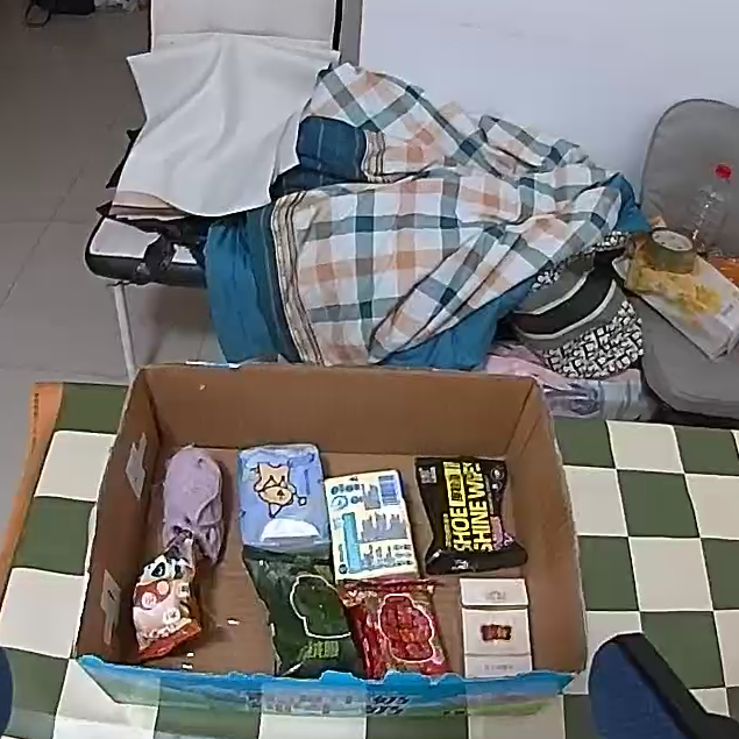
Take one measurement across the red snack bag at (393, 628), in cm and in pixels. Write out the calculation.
Real span ≈ 6.3 cm
Edge pixels: (355, 636), (436, 620)
Apparent span = √((436 - 355)² + (636 - 620)²) = 83 px
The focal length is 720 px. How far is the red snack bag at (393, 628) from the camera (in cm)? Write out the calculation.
Depth = focal length · real span / apparent span = 720 · 6.3 / 83 = 54.7 cm
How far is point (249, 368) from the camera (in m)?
0.57
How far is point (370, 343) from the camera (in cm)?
117.1
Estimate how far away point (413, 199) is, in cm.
112.9
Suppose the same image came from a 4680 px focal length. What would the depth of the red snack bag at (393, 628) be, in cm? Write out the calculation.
Depth = focal length · real span / apparent span = 4680 · 6.3 / 83 = 355.2 cm
